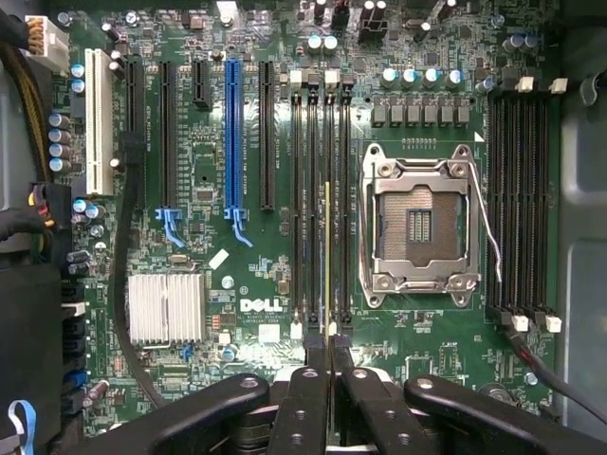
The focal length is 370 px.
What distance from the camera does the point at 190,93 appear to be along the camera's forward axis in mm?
233

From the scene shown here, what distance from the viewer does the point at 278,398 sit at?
0.328ft

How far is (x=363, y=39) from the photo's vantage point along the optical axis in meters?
0.231

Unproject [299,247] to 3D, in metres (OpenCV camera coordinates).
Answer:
(-0.002, 0.010, 0.234)

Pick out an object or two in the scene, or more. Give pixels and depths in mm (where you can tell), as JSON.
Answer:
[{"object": "ram", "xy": [327, 257]}, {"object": "empty CPU socket", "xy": [417, 223], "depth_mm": 234}, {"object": "thin white wire", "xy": [485, 219]}]

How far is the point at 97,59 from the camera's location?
0.217 meters

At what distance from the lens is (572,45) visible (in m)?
0.227

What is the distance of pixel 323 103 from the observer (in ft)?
0.755

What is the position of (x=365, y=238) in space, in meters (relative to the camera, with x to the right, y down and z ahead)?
(0.039, 0.004, 0.232)

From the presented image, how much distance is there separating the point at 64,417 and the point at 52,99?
0.643 ft

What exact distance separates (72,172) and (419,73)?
22.7 cm

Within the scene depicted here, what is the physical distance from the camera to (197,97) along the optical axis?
226 millimetres

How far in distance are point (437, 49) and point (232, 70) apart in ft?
0.423

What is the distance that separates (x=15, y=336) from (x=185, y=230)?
100 millimetres

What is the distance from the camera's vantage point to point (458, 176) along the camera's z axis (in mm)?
229
